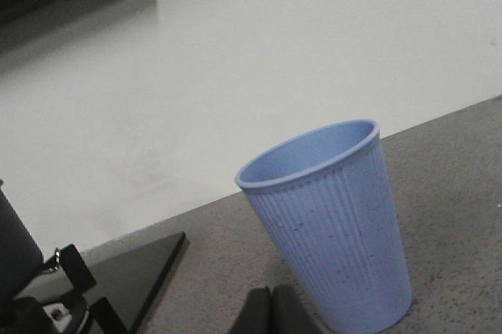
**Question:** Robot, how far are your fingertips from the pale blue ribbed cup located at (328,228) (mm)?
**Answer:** approximately 93 millimetres

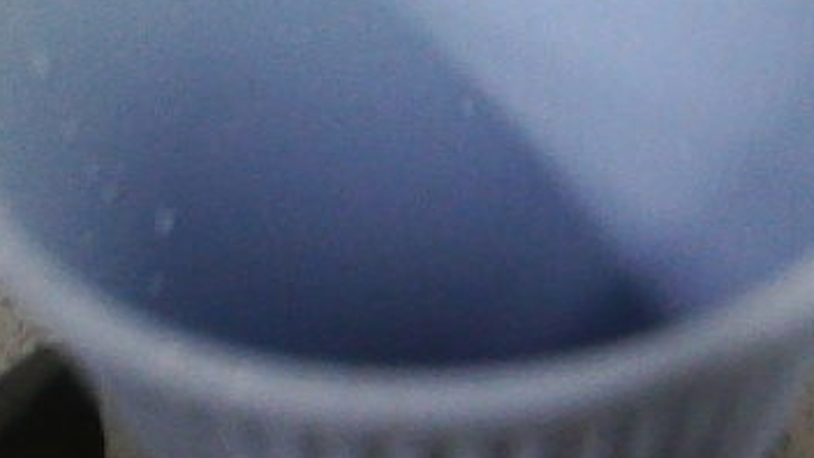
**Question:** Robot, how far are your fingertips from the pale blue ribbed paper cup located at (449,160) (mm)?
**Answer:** approximately 40 millimetres

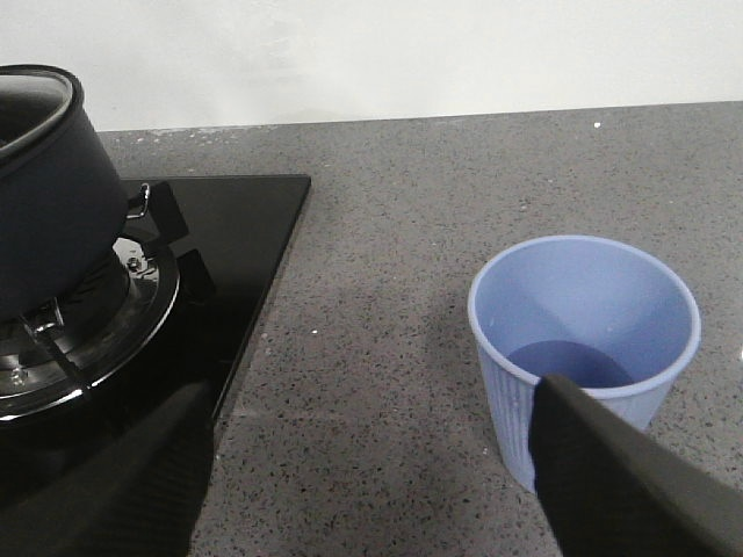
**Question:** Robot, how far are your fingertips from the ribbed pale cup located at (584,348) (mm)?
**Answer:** approximately 184 millimetres

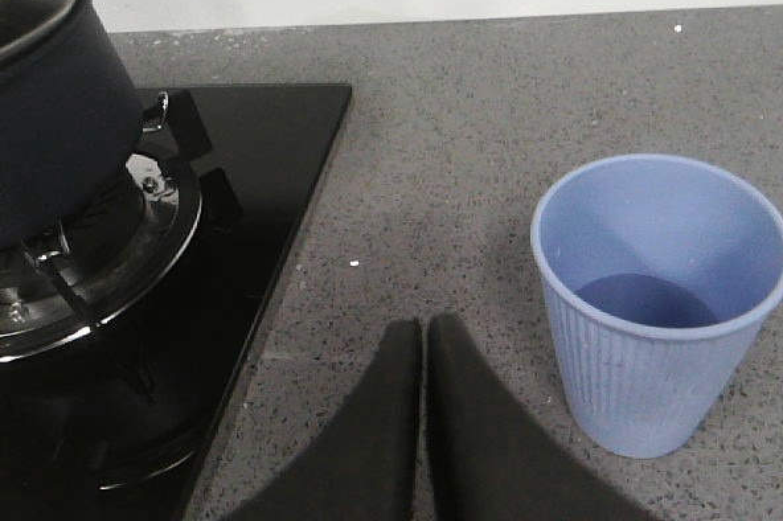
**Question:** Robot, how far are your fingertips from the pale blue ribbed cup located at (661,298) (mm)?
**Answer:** approximately 179 millimetres

